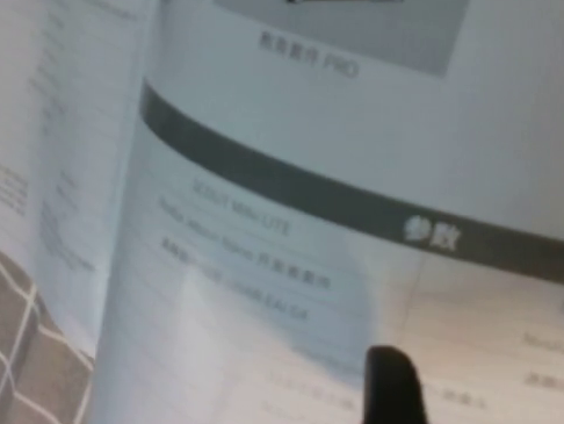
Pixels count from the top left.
| the spot at pixel (282, 78) distance to camera (millimeters) | 161 |
| Euclidean distance the spot at pixel (417, 282) to the page underneath at (73, 92) (millimeters) | 147 |
| sensor-to-spot at pixel (131, 138) distance (millimeters) | 227 |
| estimated depth of the spot at pixel (417, 282) (millimeters) | 152 |
| range to the page underneath at (73, 92) (millimeters) | 243 |
| the spot at pixel (312, 317) depth value (millimeters) | 168 |
| further back: the spot at pixel (358, 1) or the spot at pixel (110, 156) | spot at pixel (110, 156) |
